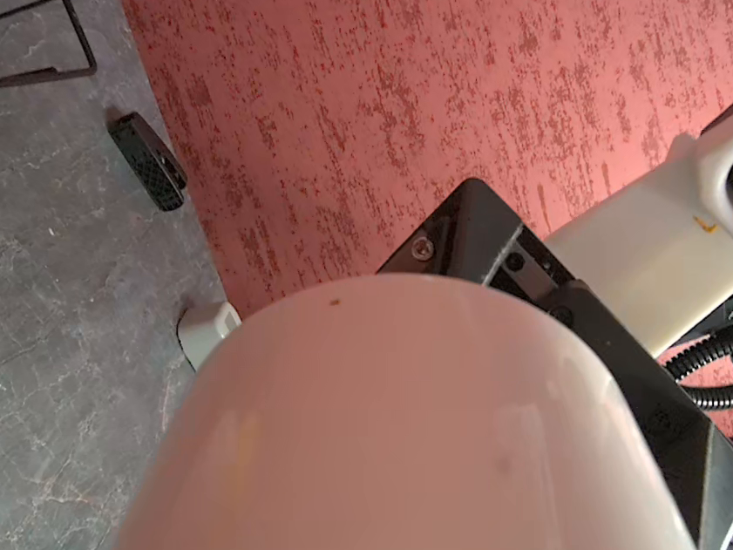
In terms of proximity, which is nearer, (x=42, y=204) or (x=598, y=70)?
(x=42, y=204)

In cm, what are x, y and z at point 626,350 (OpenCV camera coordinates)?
(8.0, 2.1, 17.6)

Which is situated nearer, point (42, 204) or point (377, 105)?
point (42, 204)

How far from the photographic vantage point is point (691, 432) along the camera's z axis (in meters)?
0.17

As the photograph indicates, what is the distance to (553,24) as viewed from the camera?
732 mm

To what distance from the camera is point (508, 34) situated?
0.74 metres

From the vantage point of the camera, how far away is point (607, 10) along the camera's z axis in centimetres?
72.0

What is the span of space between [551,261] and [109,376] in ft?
1.50

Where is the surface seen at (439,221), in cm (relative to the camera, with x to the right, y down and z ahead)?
(2.2, -1.5, 17.1)

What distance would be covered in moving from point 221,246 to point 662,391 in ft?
2.45

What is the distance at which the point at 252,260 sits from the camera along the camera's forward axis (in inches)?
33.68

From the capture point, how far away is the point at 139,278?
62.0cm

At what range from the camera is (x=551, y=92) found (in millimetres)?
751

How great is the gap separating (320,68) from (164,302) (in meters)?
0.35

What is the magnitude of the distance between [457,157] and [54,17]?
48.1cm

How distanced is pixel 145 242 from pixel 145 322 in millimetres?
89

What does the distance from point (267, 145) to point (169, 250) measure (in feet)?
0.68

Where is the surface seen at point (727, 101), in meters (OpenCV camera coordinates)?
(0.466, -0.209, 0.725)

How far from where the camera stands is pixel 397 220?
81.6 centimetres

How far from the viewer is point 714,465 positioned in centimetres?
15.4
